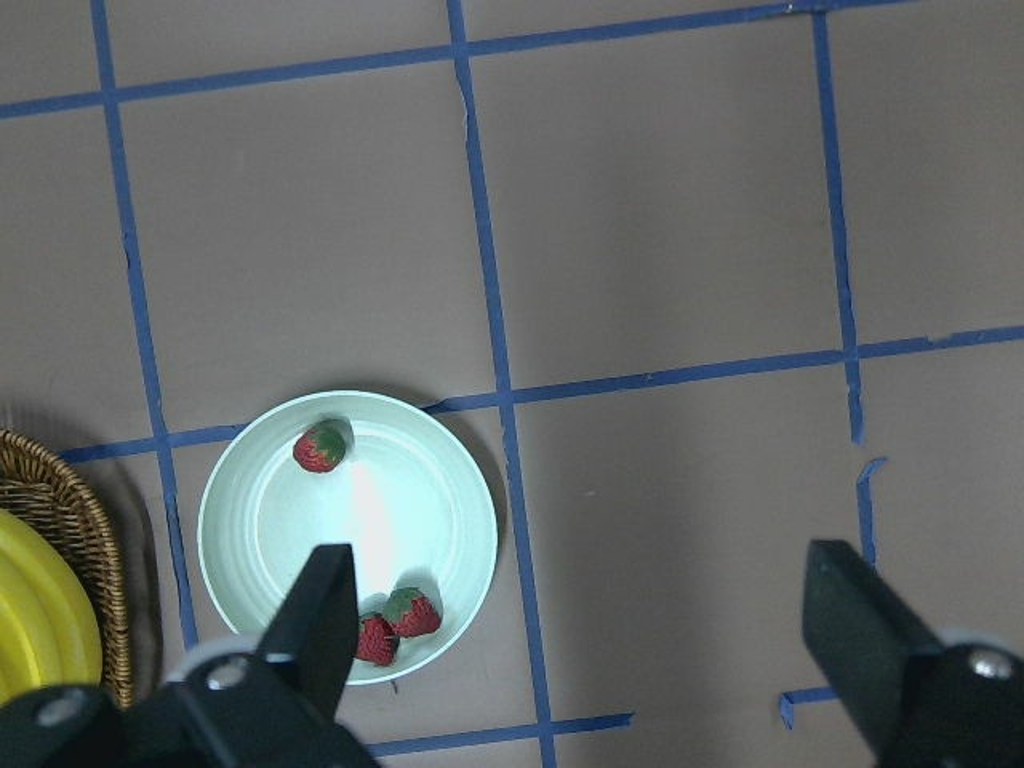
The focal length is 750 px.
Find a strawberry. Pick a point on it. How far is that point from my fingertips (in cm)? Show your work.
Where the fingertips would meet: at (578, 563), depth ≈ 15.9 cm
Strawberry: at (410, 612), depth ≈ 49.0 cm
Forward = object depth - fingertip depth = 49.0 - 15.9 = 33.1 cm
Right of the fingertips ≈ -8.6 cm
Down from the fingertips ≈ 11.2 cm
Total distance = √(forward² + right² + down²) = √(33.1² + (-8.6)² + 11.2²) = 36.0 cm
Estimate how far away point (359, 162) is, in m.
0.50
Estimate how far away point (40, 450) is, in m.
0.48
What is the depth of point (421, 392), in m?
0.51
